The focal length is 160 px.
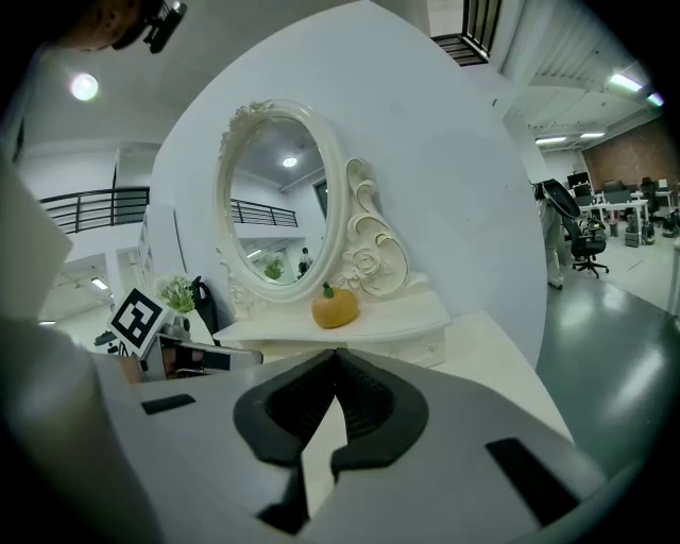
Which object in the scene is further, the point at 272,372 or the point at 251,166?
the point at 251,166

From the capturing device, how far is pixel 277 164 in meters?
0.444

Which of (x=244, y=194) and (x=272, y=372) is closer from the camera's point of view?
(x=272, y=372)

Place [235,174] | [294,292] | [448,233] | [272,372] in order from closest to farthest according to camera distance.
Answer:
[272,372]
[448,233]
[294,292]
[235,174]

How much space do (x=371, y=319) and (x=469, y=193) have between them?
13.50 inches

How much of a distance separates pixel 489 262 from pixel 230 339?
754 millimetres

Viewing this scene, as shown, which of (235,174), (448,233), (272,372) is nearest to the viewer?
(272,372)

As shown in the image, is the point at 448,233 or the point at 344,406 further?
the point at 448,233

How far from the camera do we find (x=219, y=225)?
526 mm

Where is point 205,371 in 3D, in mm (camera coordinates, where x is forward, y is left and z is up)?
(125, 144, -109)

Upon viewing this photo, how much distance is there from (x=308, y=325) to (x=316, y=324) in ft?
0.067

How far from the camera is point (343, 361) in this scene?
9.0 cm

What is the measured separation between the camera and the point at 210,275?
0.823 m

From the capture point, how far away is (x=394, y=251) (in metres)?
0.323

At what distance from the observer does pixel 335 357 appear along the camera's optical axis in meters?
0.097

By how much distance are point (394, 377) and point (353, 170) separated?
363 mm

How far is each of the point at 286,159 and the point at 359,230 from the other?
34.0cm

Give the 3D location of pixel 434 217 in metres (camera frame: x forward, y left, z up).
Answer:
(0.316, -0.208, 0.116)

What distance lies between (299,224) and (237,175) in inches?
14.79

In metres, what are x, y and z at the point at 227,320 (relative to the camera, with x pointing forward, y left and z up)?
(0.820, 0.666, -0.303)

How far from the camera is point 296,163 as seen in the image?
0.414 metres

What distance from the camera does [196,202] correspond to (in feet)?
2.584

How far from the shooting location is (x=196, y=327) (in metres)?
0.403
